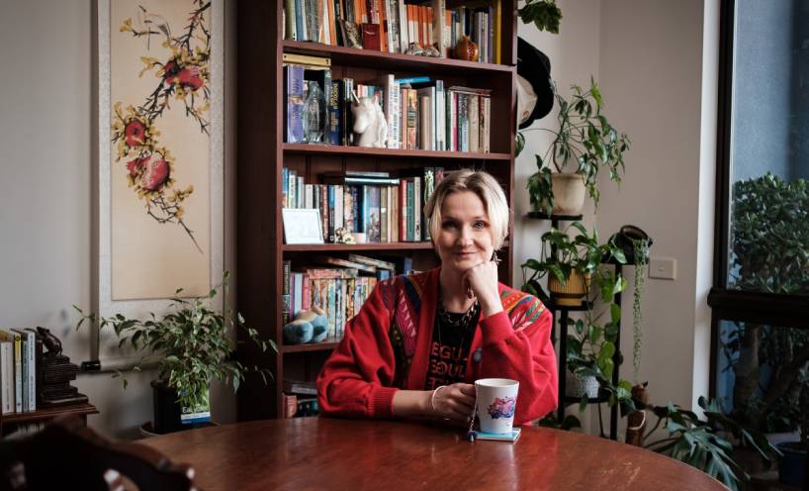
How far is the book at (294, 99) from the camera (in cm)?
294.3
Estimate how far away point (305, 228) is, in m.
3.00
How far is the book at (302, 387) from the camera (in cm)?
299.2
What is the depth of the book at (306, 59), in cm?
298.6
